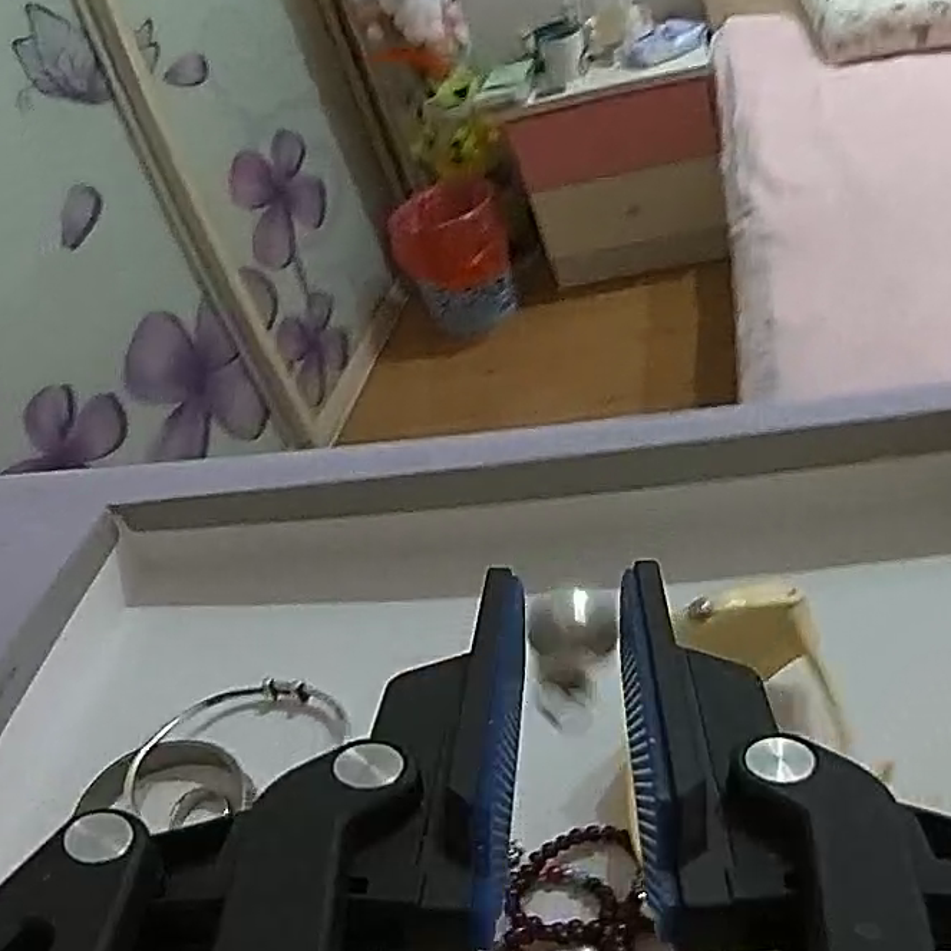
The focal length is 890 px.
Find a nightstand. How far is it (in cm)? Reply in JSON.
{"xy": [617, 154], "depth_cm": 183.5}
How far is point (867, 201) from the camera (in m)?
1.081
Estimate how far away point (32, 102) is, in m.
1.122
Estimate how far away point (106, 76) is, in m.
1.290
